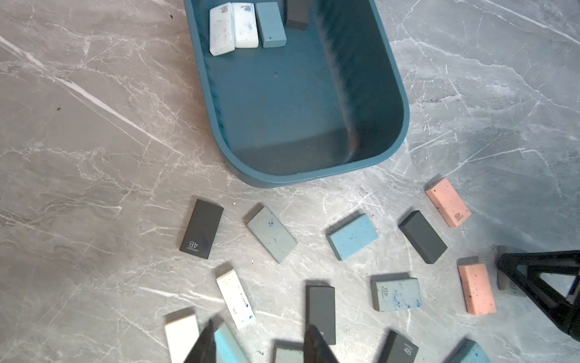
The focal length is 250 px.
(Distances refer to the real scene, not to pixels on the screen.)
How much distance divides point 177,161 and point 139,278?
3.97 inches

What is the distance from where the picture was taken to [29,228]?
0.604 ft

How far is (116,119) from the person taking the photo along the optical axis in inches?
8.80

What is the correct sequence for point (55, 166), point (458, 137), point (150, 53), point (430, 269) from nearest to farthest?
point (55, 166)
point (150, 53)
point (430, 269)
point (458, 137)

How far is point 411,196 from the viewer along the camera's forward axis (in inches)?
11.33

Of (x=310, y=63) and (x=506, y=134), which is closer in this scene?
(x=310, y=63)

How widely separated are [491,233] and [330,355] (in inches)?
12.05

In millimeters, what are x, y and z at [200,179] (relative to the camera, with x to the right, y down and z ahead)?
(-84, -2, 231)

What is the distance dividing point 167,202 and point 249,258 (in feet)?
0.290

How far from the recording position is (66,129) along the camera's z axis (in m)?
0.210

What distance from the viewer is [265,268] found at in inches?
8.98

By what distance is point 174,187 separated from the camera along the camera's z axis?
0.732 feet

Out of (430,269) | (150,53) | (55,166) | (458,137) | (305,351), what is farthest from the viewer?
(458,137)

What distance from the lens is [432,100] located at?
32.7 centimetres

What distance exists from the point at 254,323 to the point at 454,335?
0.649 ft

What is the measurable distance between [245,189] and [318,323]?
0.129m

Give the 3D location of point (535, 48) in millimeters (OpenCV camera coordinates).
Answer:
(329, -166, 395)

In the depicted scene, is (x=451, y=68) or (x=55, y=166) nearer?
(x=55, y=166)

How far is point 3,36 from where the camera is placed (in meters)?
0.213

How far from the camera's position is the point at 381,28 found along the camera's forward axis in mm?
240

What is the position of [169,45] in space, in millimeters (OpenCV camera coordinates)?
(-125, -129, 255)

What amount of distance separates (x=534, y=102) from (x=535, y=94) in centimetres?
1.3

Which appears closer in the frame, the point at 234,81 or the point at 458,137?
the point at 234,81
